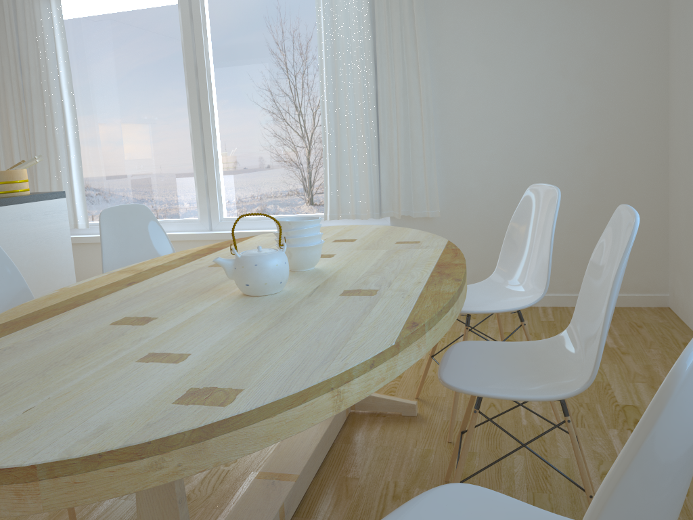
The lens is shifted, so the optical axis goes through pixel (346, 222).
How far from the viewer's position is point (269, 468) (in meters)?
1.90

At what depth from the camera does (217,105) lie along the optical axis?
14.2 ft

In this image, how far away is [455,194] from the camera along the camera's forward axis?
12.8 feet

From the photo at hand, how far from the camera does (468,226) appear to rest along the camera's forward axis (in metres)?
3.91

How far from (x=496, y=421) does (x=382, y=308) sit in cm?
124

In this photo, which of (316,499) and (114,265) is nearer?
(316,499)

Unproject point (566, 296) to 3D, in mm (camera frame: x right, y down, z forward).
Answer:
(1401, 475, 3809)

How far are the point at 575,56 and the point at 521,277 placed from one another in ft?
6.02

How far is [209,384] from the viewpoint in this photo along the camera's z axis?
961mm

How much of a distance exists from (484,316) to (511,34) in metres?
1.75

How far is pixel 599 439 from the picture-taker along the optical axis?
2.14 m

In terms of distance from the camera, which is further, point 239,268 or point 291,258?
point 291,258

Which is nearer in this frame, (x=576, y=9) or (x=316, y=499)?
(x=316, y=499)

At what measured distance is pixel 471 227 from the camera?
3.91 meters

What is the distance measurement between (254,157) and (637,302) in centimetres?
272

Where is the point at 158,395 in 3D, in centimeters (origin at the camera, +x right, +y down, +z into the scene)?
(-29, 27, 93)

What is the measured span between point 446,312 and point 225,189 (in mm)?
3277

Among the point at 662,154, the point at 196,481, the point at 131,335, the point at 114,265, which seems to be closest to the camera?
the point at 131,335

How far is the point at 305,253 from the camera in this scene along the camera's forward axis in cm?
179

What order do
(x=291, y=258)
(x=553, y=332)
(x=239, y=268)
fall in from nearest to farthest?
(x=239, y=268) < (x=291, y=258) < (x=553, y=332)

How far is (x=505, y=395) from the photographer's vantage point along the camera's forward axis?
4.75ft

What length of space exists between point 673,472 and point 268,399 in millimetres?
533

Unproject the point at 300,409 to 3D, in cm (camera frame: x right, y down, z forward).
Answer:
(-7, 29, 92)
